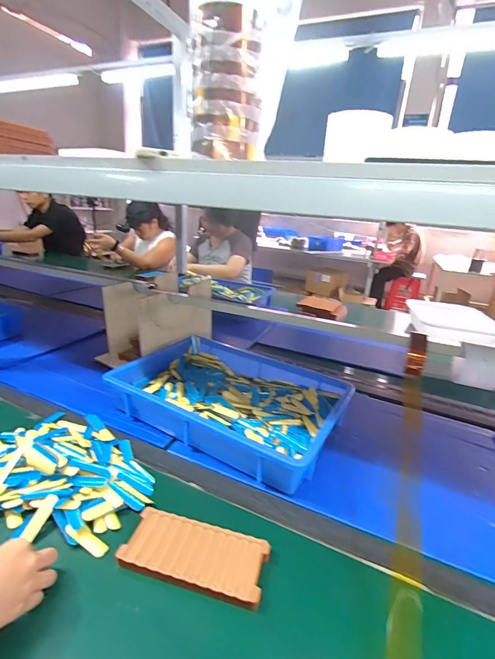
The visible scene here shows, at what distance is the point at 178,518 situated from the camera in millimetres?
463

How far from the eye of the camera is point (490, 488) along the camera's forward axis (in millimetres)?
570

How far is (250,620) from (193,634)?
6.0 cm

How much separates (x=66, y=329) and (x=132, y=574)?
2.727 ft

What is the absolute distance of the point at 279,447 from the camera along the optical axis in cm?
56.3

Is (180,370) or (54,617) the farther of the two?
(180,370)

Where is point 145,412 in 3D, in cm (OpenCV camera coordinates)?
(-19.5, 15.8, 65.0)

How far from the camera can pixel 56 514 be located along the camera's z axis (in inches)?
17.70

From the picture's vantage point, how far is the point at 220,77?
43.4cm

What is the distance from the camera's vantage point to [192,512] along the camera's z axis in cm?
48.2

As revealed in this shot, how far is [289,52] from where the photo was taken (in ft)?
1.562

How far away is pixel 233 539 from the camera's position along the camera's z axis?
438 millimetres

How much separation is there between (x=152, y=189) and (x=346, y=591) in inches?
24.27

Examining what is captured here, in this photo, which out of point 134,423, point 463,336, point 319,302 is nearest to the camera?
point 134,423

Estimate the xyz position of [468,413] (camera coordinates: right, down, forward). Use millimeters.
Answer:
(514, 196, 782)

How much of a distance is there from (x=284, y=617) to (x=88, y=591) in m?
0.218

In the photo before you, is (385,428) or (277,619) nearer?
(277,619)

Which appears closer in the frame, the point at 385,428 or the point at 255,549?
the point at 255,549

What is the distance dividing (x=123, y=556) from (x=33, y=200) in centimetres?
220.8

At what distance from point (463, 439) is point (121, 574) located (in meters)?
0.671

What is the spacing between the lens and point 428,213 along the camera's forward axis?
1.241 feet

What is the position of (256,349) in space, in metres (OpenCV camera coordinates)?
(0.028, 0.065, 1.070)

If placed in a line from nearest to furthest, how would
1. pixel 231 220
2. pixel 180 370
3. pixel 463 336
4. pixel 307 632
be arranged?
pixel 307 632
pixel 180 370
pixel 463 336
pixel 231 220
